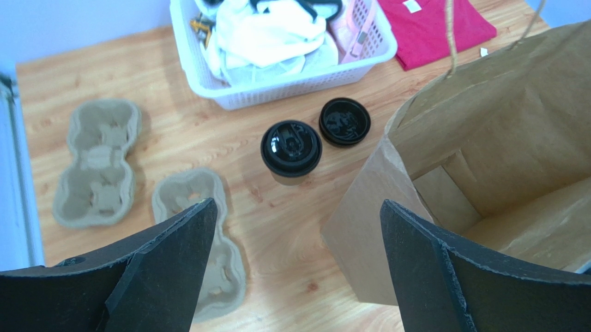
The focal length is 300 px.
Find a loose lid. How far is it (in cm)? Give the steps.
Location: (345, 122)
Endpoints: (319, 122), (370, 122)
Apparent size = 370 - 319 = 51 px
Real size ~ 9.2 cm
Depth = focal length * real size / apparent size = 300 * 9.2 / 51 = 54.1 cm
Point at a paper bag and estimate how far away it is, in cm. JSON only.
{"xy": [486, 138], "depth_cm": 41.9}
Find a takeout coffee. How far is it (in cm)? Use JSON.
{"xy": [291, 147], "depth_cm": 42.2}
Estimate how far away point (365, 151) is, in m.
0.543
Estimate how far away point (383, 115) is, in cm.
57.5
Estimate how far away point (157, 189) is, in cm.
44.7
